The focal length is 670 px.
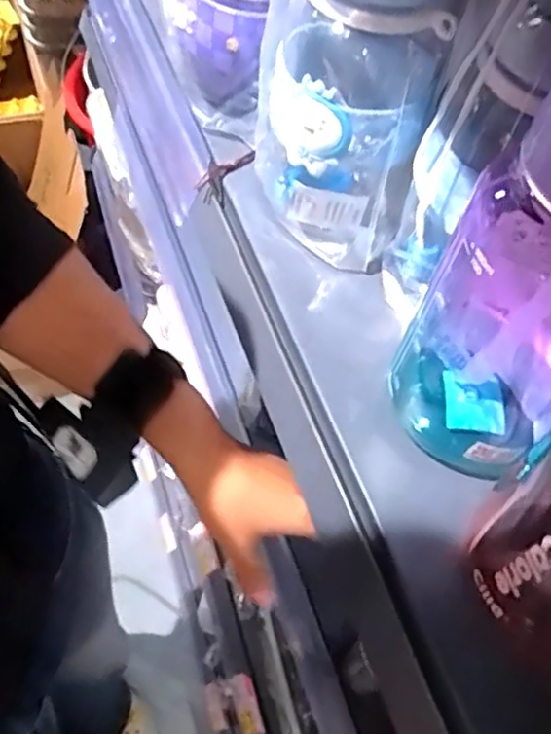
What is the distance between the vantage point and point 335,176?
15.22 inches

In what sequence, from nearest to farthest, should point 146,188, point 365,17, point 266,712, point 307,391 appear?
point 365,17
point 307,391
point 266,712
point 146,188

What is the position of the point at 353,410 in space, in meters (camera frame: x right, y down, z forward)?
(0.042, 0.025, 0.364)

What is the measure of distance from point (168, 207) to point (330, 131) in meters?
0.49

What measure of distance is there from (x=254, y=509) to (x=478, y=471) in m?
0.13

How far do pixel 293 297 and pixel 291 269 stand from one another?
1.9 cm

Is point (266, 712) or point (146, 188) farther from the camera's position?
point (146, 188)

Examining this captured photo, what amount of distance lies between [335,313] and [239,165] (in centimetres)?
12.8

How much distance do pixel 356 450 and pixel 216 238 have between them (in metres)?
0.17

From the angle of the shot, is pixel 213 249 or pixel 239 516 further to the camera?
pixel 213 249

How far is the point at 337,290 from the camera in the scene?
1.333ft

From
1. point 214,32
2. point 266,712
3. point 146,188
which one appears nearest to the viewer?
point 214,32

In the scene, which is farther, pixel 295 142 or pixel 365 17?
pixel 295 142

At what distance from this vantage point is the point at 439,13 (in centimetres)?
32.1

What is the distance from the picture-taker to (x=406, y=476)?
0.34 meters

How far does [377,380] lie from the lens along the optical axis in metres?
0.37

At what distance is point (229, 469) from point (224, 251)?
0.14 m

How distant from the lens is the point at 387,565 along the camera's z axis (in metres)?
0.32

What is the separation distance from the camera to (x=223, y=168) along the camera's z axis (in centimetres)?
44.8

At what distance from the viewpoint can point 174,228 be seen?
0.80m

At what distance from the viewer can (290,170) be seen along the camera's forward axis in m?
0.41

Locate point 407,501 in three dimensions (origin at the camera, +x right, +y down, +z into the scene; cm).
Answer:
(6.6, 6.9, 33.7)

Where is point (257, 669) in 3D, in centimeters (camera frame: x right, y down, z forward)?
(-2.2, 35.1, 75.5)
